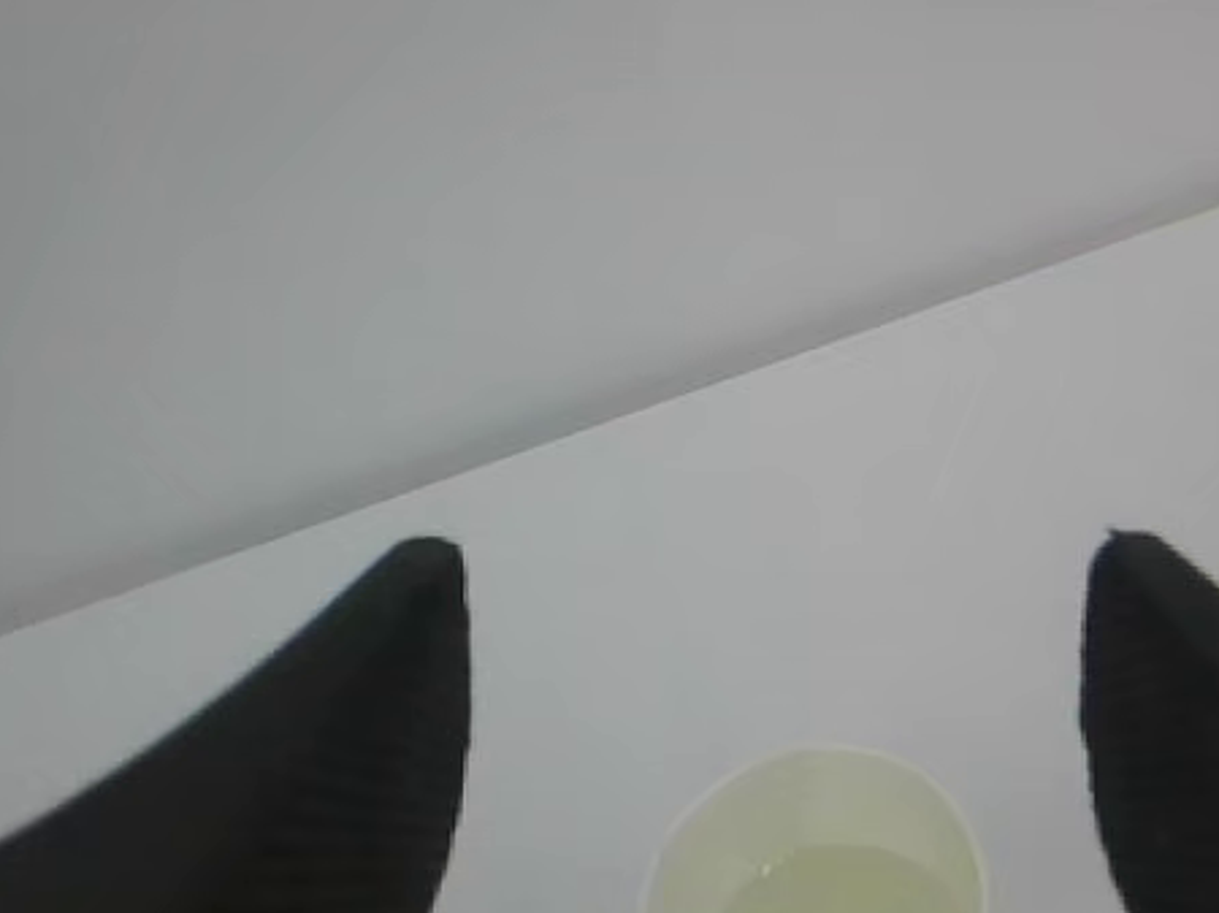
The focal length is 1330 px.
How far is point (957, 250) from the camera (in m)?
0.611
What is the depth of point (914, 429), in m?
0.528
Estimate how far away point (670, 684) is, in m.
0.445
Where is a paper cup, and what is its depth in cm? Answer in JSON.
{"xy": [816, 871], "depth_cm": 31.0}
